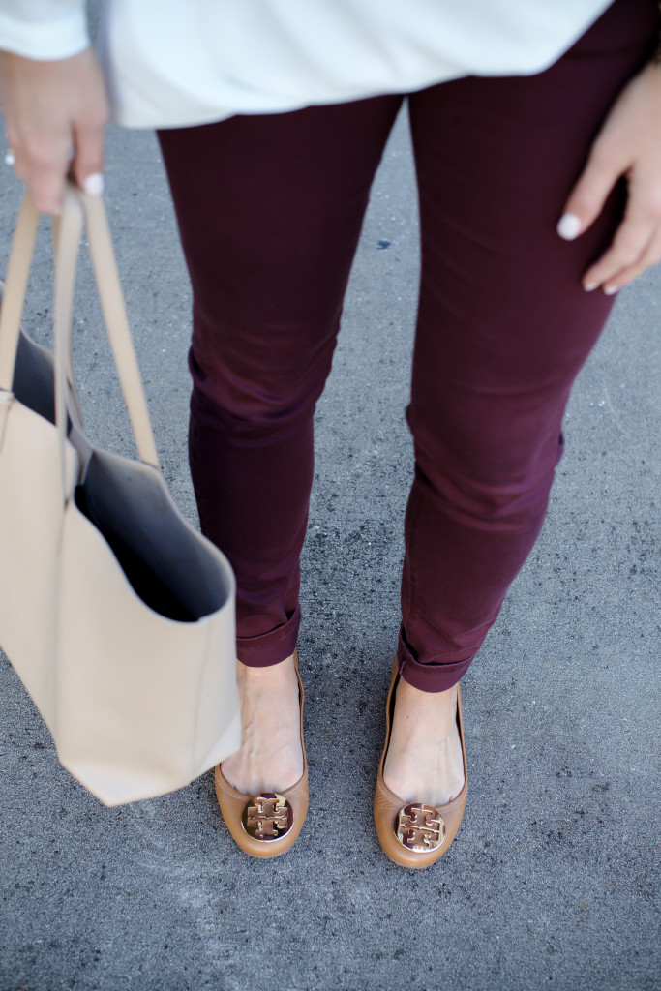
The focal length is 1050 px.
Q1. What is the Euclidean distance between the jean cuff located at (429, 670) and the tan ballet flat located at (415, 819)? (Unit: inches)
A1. 5.9 inches

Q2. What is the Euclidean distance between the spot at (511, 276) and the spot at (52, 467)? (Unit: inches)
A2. 14.1 inches

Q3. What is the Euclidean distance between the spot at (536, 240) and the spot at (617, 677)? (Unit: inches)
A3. 26.6 inches

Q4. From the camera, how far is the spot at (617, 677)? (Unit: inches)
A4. 48.6 inches

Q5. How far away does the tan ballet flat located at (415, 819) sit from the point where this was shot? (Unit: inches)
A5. 41.6 inches

